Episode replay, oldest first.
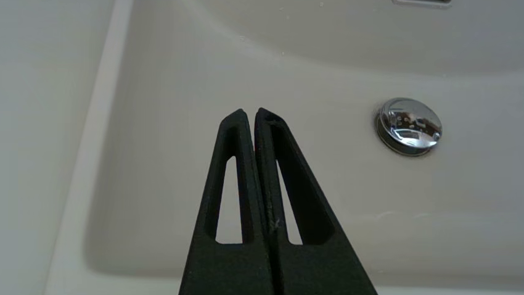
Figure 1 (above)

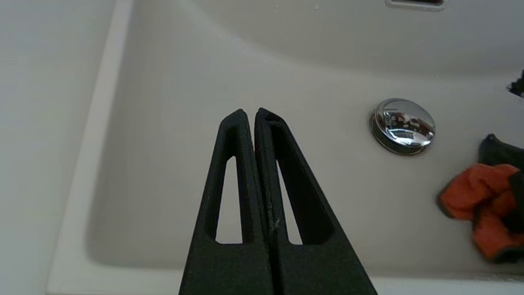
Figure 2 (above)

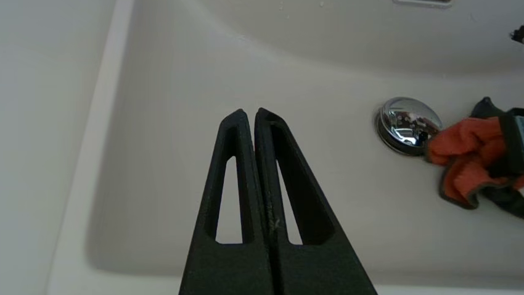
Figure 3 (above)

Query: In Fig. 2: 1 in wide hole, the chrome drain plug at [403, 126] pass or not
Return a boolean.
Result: False
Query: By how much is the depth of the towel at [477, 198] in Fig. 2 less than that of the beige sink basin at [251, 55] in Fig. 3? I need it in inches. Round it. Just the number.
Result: 3
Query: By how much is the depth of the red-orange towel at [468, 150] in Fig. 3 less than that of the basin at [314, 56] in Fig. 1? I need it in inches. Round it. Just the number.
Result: 3
